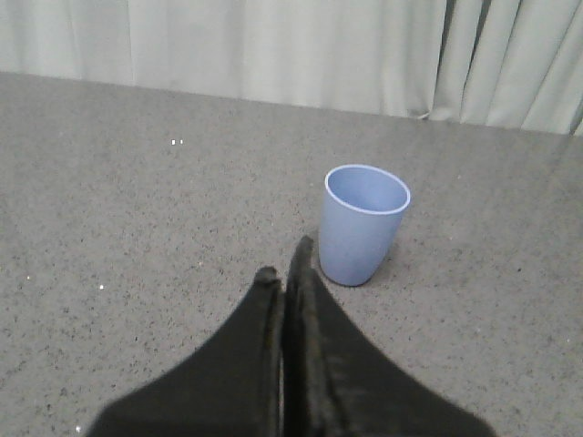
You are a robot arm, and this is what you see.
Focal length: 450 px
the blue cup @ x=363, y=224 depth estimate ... 15.0 inches
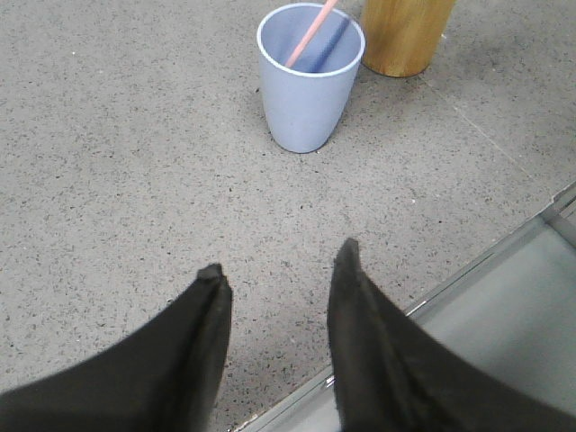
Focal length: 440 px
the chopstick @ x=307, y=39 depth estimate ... 13.3 inches
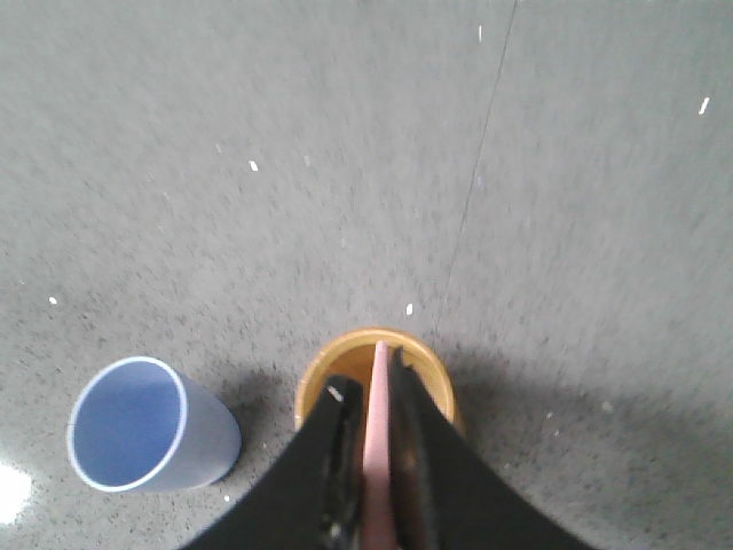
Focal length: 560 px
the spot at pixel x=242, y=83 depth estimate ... 23.1 inches
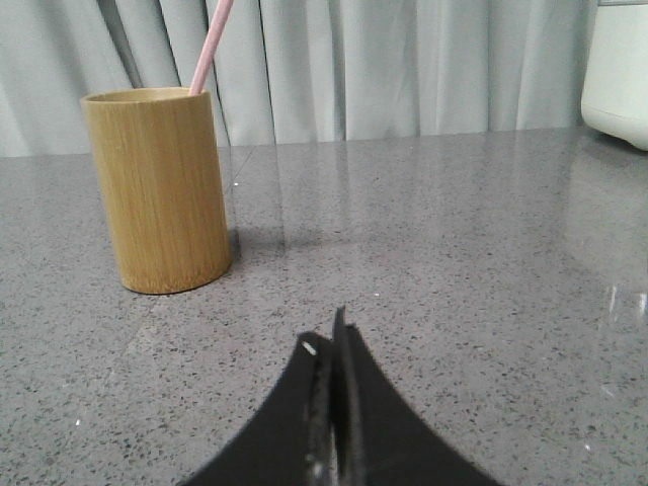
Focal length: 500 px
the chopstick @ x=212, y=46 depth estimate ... 12.3 inches
